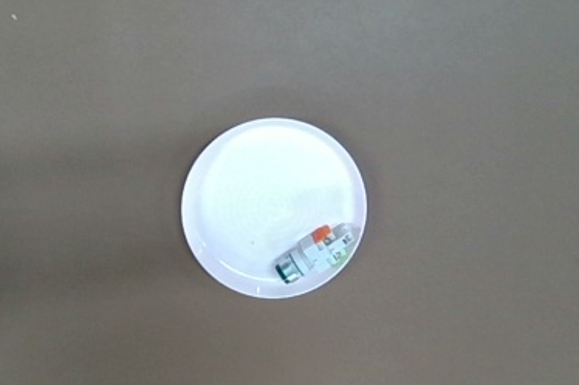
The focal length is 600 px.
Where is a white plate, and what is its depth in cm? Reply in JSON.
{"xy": [273, 180], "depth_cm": 60.6}
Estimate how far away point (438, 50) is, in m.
0.577
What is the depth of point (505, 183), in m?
0.609
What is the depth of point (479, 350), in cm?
65.7
